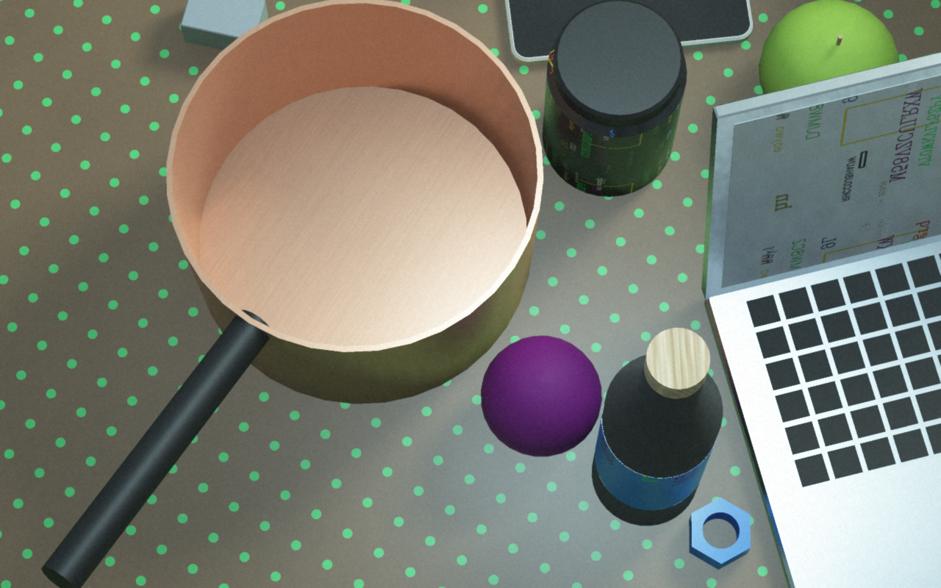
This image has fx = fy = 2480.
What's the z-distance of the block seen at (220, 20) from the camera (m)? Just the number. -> 1.44
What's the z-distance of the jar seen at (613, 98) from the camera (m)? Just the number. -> 1.32
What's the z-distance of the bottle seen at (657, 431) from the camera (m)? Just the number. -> 1.22
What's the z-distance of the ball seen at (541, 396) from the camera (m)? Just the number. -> 1.33
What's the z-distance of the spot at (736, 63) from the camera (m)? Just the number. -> 1.46
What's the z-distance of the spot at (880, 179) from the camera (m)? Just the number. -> 1.33
